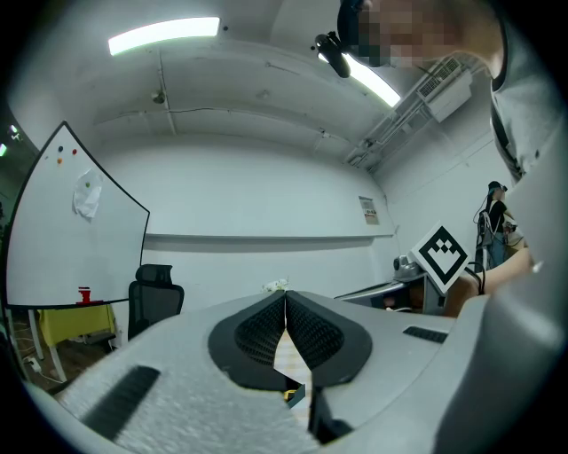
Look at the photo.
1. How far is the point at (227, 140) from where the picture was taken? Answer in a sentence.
From the look of it, the point at (227, 140) is 1.74 m from the camera.
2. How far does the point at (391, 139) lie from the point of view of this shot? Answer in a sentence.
Relative to the camera, the point at (391, 139) sits at a depth of 2.10 m.
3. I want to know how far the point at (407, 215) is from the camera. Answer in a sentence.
The point at (407, 215) has a depth from the camera of 2.05 m.
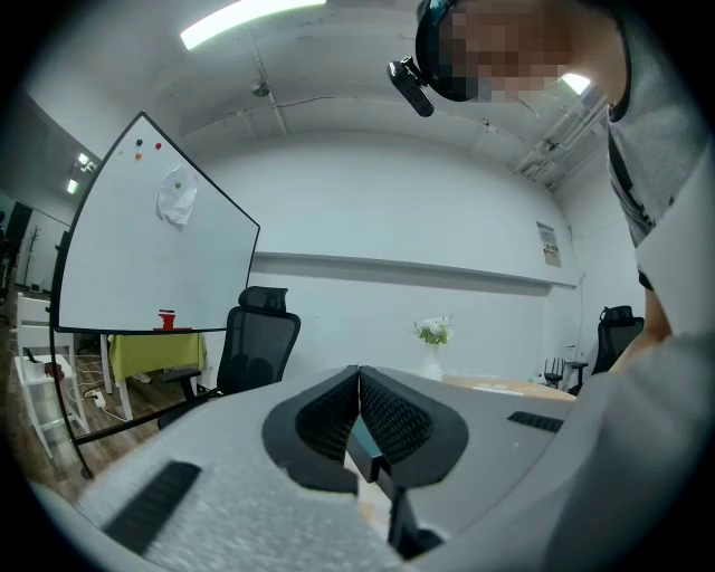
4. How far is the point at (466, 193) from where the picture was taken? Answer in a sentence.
From the look of it, the point at (466, 193) is 1.44 m from the camera.
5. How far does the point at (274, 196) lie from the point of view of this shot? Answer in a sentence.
Relative to the camera, the point at (274, 196) sits at a depth of 1.42 m.
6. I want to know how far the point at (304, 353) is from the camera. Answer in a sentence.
The point at (304, 353) has a depth from the camera of 1.32 m.
